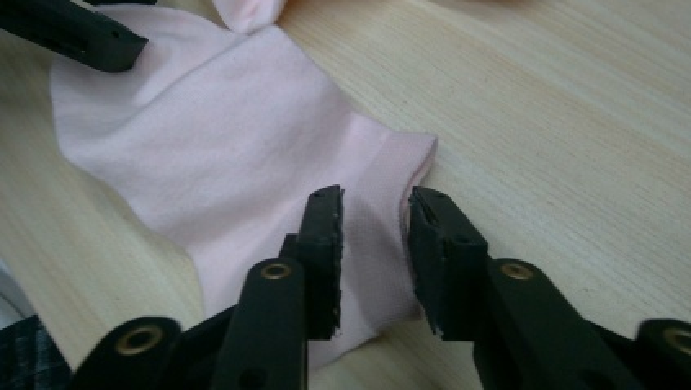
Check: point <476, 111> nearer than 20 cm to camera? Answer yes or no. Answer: yes
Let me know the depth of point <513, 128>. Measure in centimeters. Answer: That's 13.1 cm.
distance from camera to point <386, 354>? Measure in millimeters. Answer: Somewhere near 111 mm.
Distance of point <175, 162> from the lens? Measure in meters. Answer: It's 0.098 m away.
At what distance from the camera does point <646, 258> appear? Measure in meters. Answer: 0.111 m, roughly.
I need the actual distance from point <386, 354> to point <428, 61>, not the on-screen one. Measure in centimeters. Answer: Roughly 11.3 cm.
